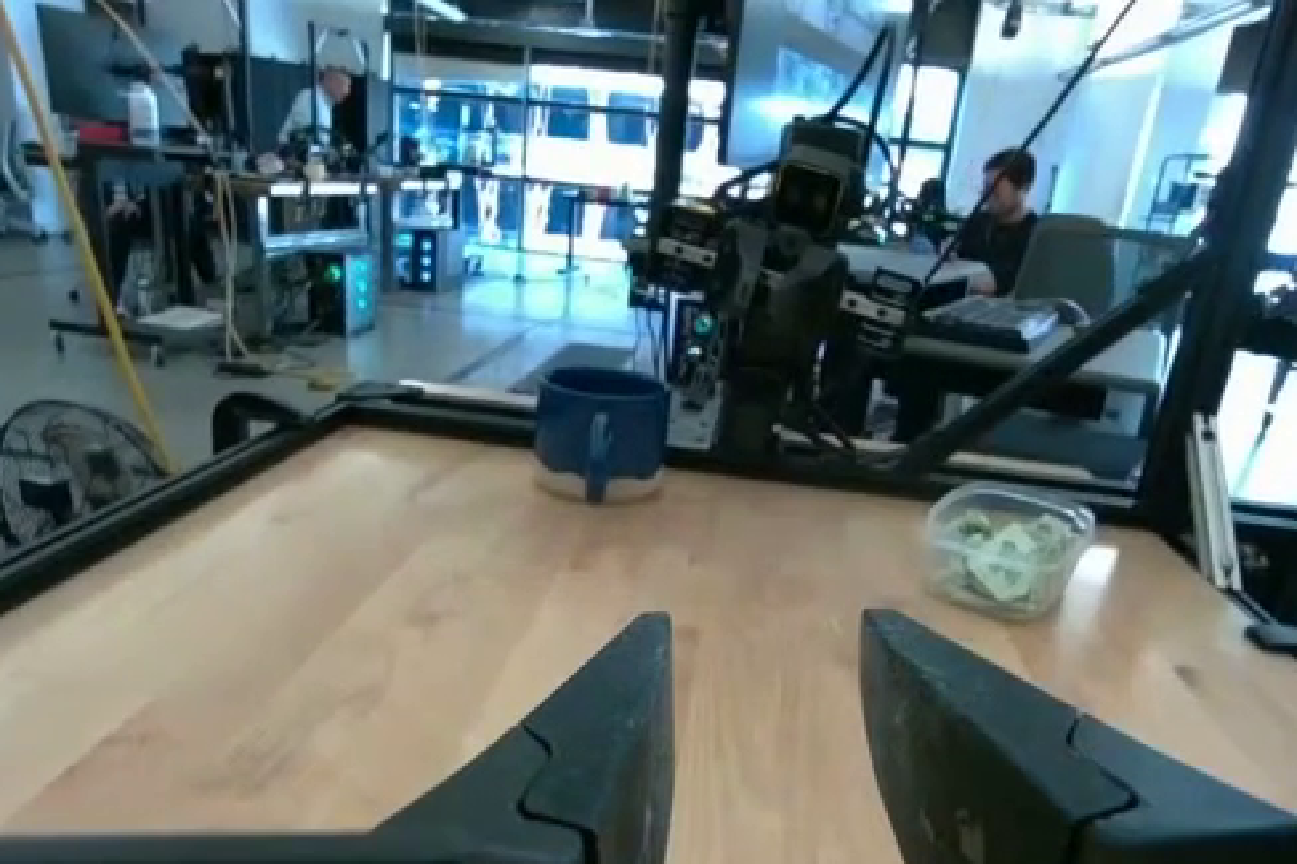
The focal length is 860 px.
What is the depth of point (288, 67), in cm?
399.4
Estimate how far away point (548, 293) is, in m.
5.247
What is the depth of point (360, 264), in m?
4.288
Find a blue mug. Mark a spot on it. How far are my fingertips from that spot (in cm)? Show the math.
Where the fingertips would meet: at (761, 637), depth ≈ 11.0 cm
Blue mug: at (601, 413), depth ≈ 62.2 cm
Ahead = object depth − fingertip depth = 62.2 − 11.0 = 51.2 cm
Right of the fingertips ≈ -6.8 cm
Down from the fingertips ≈ -7.2 cm
Distance = √(ahead² + right² + down²) = √(51.2² + (-6.8)² + (-7.2)²) = 52.1 cm
